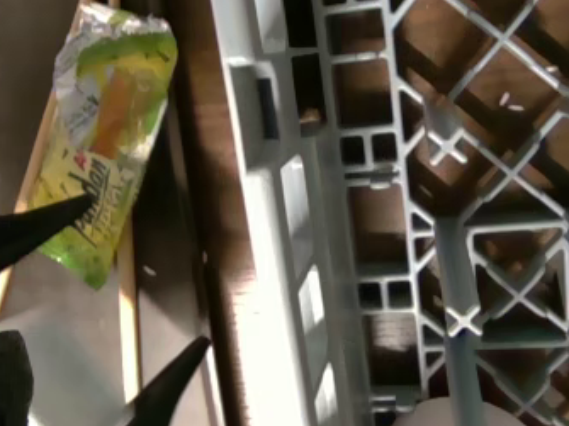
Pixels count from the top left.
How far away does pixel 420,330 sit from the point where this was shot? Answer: About 250 mm.
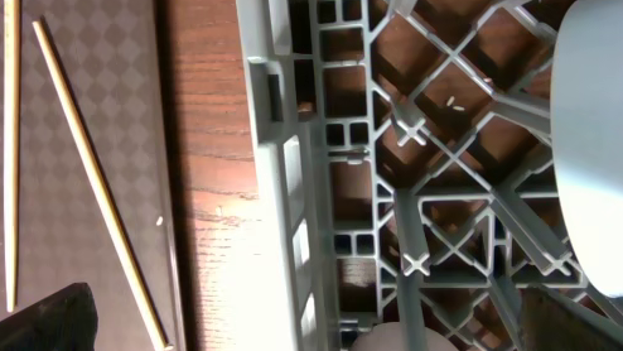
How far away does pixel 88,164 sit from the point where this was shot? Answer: About 277 mm.
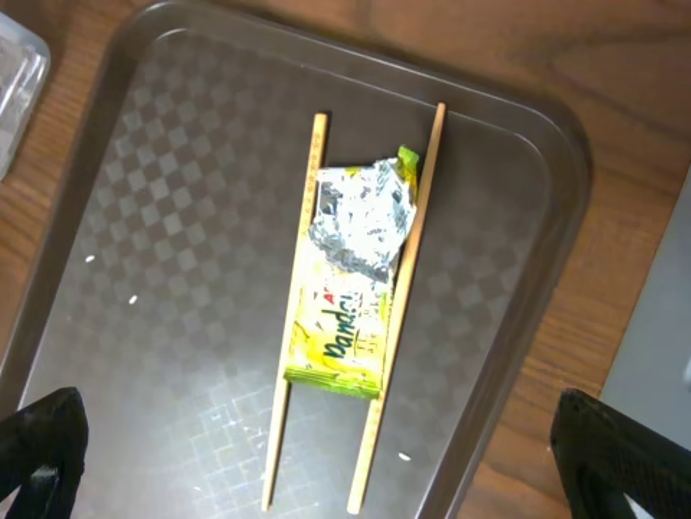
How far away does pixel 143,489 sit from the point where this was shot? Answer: About 300 mm.
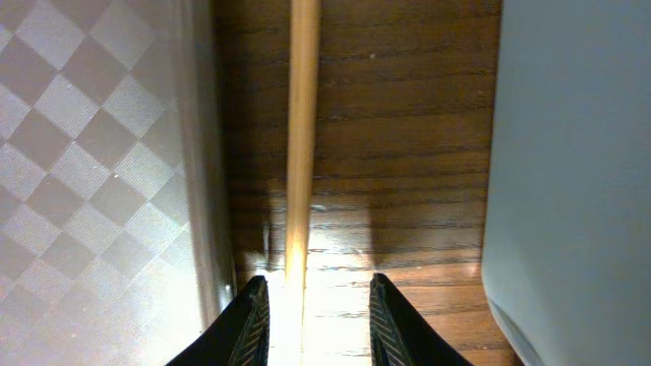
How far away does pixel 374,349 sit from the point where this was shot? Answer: About 95 mm.
